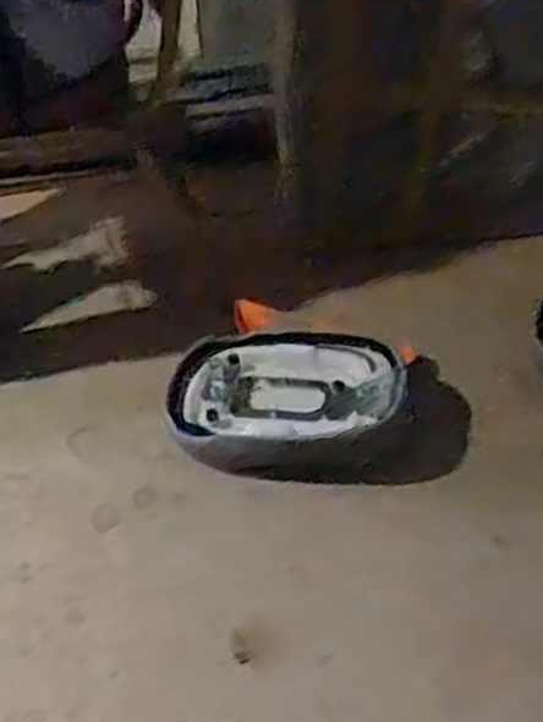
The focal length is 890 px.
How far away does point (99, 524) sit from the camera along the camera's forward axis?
1288 millimetres

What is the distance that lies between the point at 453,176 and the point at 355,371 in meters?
0.335

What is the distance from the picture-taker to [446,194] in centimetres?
147.6

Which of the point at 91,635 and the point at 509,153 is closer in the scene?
the point at 91,635

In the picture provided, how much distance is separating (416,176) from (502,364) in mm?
362

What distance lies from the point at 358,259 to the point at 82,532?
760 mm

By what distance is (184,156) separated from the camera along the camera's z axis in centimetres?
189.7

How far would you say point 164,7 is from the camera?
5.282 feet

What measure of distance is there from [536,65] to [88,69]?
874mm

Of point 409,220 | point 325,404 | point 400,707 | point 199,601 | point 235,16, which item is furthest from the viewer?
point 235,16

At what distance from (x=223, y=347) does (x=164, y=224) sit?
544 mm

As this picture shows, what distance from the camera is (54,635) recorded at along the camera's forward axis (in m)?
1.142

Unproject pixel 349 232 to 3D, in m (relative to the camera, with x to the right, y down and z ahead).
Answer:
(0.143, -0.236, 1.713)

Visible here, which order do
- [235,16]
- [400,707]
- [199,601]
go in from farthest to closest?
[235,16]
[199,601]
[400,707]

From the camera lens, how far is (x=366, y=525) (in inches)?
51.90

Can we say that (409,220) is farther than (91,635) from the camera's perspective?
Yes

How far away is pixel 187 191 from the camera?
6.258 feet

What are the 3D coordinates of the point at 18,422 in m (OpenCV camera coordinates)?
(-0.463, 0.112, 1.606)

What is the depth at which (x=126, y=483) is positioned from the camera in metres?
1.392

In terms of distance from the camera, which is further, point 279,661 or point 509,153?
point 509,153

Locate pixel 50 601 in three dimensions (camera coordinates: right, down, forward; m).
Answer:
(-0.304, 0.331, 1.183)

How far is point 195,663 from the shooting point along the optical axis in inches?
43.74

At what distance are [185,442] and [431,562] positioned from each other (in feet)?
1.388
